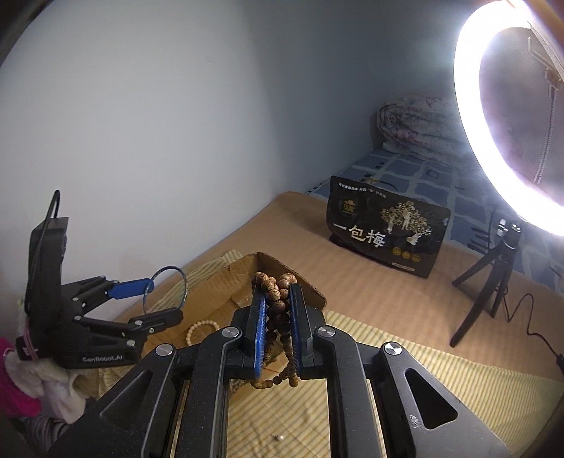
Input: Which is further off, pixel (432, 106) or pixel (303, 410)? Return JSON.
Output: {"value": "pixel (432, 106)"}
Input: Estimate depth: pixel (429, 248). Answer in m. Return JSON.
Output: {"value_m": 0.301}
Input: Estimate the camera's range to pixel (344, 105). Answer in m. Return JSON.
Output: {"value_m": 0.703}
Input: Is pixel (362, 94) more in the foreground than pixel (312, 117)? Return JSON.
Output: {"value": false}
